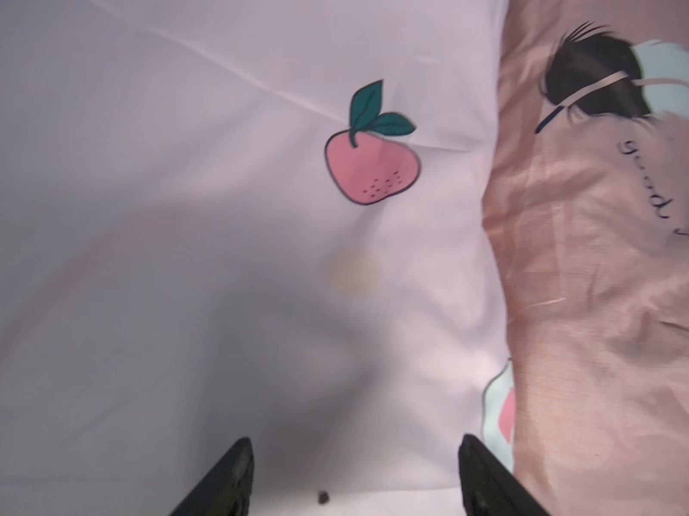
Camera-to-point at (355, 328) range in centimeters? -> About 12.8 centimetres from the camera.
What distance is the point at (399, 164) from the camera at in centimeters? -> About 16.5 centimetres from the camera.
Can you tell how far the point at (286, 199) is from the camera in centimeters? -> The depth is 13.8 centimetres.
